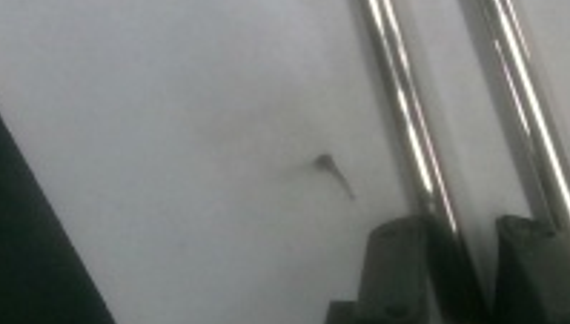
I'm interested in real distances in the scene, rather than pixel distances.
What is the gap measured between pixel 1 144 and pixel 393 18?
131mm

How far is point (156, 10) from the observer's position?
0.11 metres

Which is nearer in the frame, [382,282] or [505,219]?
[382,282]

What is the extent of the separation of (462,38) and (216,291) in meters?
0.06

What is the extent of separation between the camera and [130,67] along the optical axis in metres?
0.11

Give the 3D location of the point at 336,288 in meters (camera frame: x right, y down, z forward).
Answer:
(0.009, 0.022, 0.109)

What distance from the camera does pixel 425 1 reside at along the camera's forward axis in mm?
103

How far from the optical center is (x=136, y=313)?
0.377ft

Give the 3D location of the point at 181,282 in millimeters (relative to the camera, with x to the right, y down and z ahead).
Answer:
(-18, 21, 113)

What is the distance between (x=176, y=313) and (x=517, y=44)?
0.247 ft

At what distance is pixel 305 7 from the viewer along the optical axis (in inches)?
4.19

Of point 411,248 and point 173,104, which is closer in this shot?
point 411,248

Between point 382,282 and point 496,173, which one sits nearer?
point 382,282

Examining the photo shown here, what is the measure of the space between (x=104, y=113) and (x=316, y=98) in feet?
0.12

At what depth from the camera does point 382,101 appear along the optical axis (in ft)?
0.35

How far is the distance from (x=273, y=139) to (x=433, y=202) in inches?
1.15

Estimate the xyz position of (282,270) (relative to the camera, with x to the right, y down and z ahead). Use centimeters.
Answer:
(0.0, 1.9, 11.0)

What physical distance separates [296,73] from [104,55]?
0.103 ft

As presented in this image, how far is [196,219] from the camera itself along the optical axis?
112mm

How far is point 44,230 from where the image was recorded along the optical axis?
0.20 metres

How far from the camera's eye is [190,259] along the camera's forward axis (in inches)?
4.43
